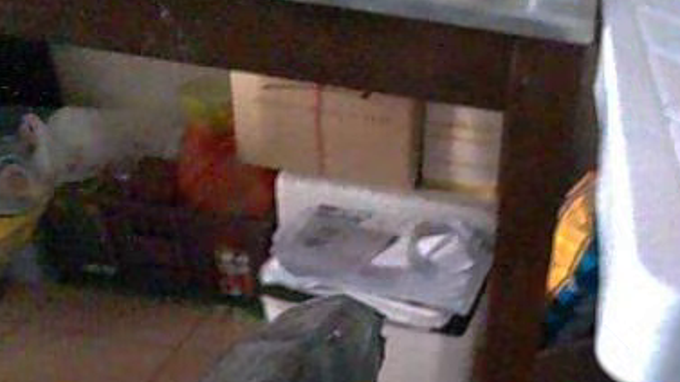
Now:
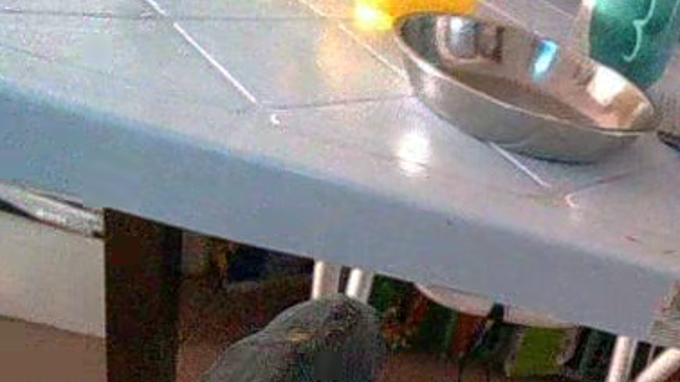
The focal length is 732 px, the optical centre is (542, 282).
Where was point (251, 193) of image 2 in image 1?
out of view
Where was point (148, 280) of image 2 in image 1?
[522, 379]
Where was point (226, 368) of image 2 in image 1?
on the gripper
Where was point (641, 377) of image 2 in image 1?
out of view
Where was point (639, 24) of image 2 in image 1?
out of view
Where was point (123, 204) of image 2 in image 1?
out of view
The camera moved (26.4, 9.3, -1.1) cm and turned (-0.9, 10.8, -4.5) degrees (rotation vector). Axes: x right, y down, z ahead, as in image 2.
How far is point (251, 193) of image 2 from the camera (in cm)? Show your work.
In image 1: out of view, so can't triangulate
Depth by eye ≈ 29.3 cm
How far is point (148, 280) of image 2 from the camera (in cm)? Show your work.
In image 1: (522, 379)
Lens distortion: small
Without the rotation = (522, 379) rotated by (0.9, -10.8, 4.5) degrees = (374, 362)
Disparity in x = 374 - 148 = 226 px
Pixels from centre = 374 - 542 = -168 px
Depth = (focal length · move right - pixels from centre · move ahead) / disparity = (732 · 26.4 - (-168) · (-1.1)) / 226 = (19324.8 - 184.8) / 226 = 19140 / 226 = 84.7 cm
